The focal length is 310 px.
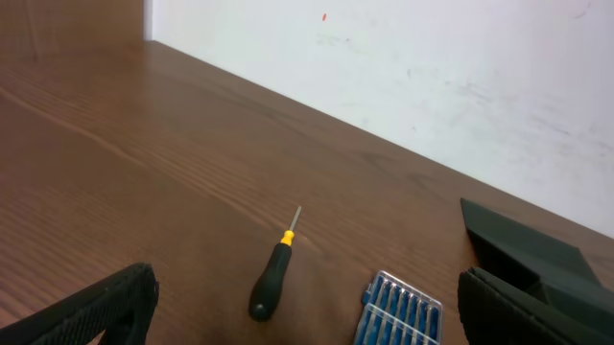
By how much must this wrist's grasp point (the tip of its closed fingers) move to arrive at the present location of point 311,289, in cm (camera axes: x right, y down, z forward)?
(0.3, 7.5, 19.5)

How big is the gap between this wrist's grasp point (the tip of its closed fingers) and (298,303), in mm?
198

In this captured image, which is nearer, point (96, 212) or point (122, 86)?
point (96, 212)

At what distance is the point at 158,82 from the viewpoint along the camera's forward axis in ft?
1.757

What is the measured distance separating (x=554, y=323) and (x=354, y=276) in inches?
10.54

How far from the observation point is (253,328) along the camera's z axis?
246mm

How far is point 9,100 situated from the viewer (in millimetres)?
389

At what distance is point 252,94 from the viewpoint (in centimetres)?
60.9

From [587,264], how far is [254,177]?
497 millimetres

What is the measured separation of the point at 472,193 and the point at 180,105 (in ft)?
1.669

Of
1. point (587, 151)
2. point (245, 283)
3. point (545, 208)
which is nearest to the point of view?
point (245, 283)

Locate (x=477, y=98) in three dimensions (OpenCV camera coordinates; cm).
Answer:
(28.0, -12.5, 51.6)

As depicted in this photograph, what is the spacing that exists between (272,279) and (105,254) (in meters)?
0.143

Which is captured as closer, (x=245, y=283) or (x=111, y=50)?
(x=245, y=283)

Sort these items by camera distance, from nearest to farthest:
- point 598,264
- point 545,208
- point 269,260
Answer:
point 269,260 < point 598,264 < point 545,208

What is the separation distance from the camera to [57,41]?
1.675ft

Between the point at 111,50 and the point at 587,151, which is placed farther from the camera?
the point at 111,50

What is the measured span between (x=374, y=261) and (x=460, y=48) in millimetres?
370

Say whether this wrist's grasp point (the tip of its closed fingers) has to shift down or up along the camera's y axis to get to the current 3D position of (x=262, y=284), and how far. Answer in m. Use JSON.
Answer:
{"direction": "down", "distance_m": 0.060}

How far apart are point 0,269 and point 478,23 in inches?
24.29

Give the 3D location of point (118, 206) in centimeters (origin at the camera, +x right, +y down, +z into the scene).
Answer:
(-18.7, 3.3, 30.4)

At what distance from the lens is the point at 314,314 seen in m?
0.271

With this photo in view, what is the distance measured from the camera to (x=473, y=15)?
0.465 meters

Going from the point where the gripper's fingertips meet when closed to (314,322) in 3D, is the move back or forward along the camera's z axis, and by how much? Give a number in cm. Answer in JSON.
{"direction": "forward", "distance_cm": 17.0}

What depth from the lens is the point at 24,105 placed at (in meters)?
0.388

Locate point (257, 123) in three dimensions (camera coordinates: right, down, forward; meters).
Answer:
(-0.086, -0.084, 0.521)

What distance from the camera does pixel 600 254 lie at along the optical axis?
49.3 centimetres
